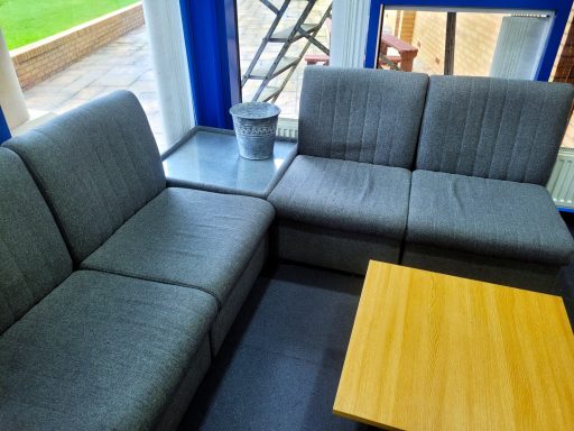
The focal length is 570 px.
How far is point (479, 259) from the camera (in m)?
2.032
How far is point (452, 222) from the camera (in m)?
1.998
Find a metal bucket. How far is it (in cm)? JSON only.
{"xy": [255, 128], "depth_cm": 233.5}
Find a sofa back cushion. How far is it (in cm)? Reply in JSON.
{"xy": [94, 167], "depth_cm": 186.5}
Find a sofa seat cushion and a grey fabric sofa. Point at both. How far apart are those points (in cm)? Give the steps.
Sofa seat cushion: at (188, 239), depth ≈ 190.4 cm
Grey fabric sofa: at (351, 168), depth ≈ 233.8 cm
Offset across the image ≈ 65.4 cm
Depth offset = 233.8 - 190.4 = 43.4 cm
Straight-line distance = √(offset across the image² + depth offset²) = √(65.4² + 43.4²) = 78.5 cm
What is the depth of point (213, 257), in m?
1.829
